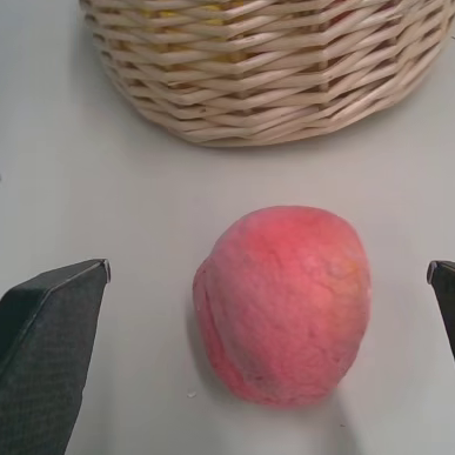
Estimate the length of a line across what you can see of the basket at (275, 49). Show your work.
Physical size ≈ 16.6 cm
Opposite edges: (99, 49), (439, 49)
Apparent size = 439 - 99 = 340 px
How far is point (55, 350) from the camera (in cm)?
7.3
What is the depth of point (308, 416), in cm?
15.8
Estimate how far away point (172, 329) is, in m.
0.177
